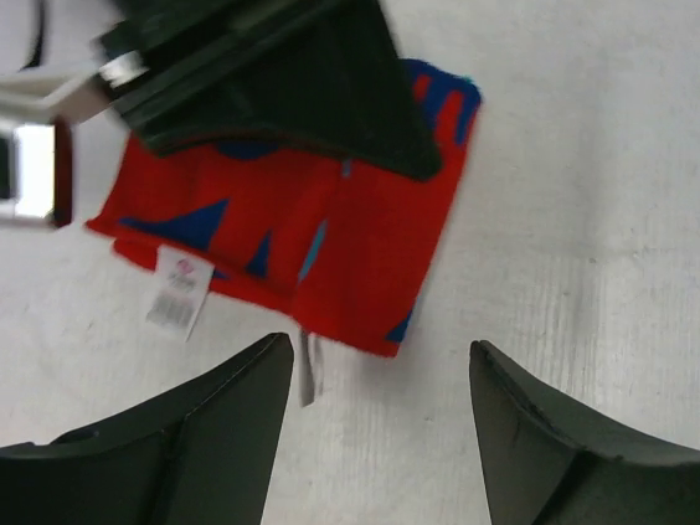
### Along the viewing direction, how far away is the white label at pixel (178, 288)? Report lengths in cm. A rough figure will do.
It's 26 centimetres away.

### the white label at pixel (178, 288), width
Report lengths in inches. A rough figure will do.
I'd say 1 inch.

